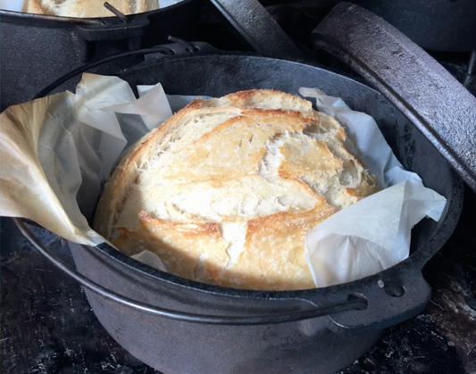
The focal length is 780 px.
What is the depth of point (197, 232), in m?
0.542
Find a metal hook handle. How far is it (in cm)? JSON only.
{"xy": [182, 314], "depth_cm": 44.6}
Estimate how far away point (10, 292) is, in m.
0.624
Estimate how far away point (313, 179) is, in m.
0.584
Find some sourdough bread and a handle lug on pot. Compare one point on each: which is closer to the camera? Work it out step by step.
Sourdough bread: pixel (233, 189), depth ≈ 56.8 cm
Handle lug on pot: pixel (385, 300), depth ≈ 46.0 cm
Depths: 46.0 < 56.8
Answer: handle lug on pot
